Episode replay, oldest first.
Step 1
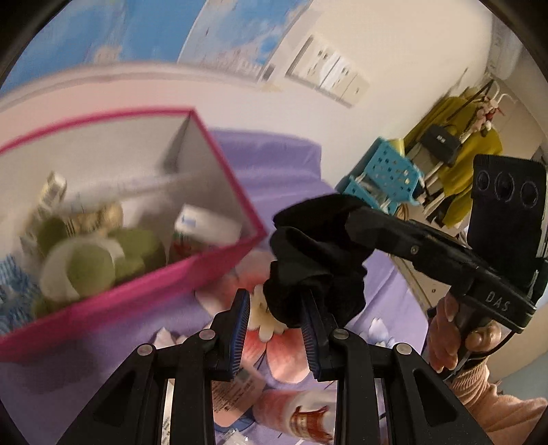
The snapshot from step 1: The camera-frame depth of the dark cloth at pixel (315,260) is 11.6 cm.
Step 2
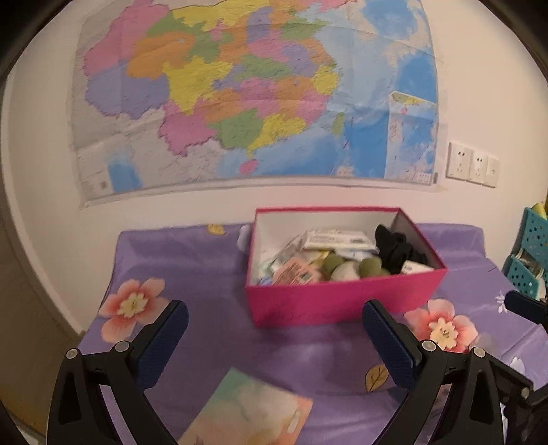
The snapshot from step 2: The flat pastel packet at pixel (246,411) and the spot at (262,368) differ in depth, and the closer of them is the flat pastel packet at pixel (246,411).
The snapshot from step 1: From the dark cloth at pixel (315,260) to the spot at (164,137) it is 22.4 cm.
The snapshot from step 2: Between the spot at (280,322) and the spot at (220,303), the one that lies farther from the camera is the spot at (220,303).
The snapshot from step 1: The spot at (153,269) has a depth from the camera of 14.5 cm.
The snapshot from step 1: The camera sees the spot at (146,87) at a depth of 16.7 cm.
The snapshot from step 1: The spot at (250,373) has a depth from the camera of 16.8 cm.
